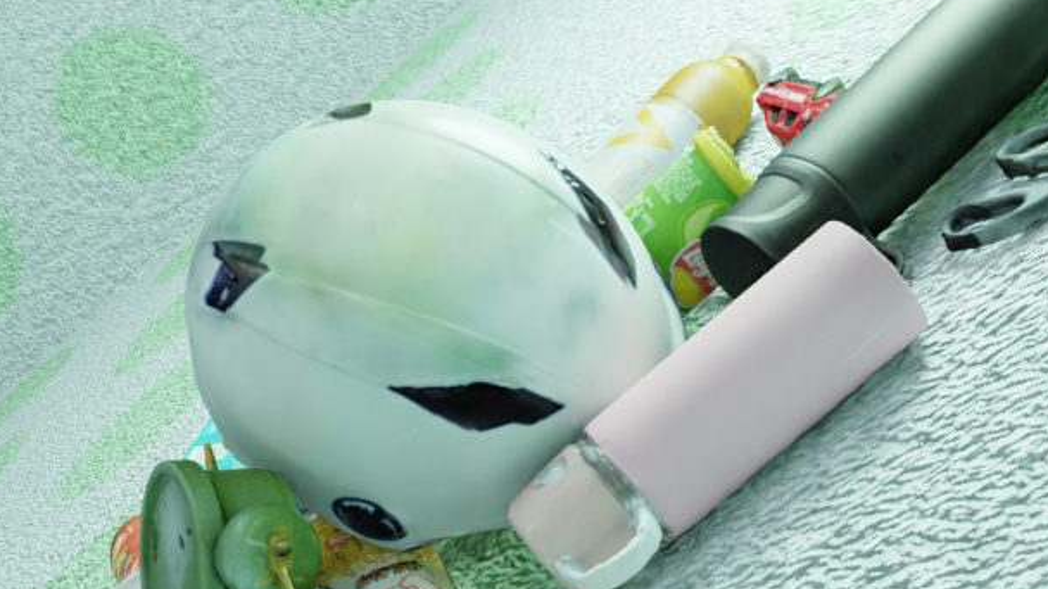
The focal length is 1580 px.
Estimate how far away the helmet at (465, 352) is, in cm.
78.3
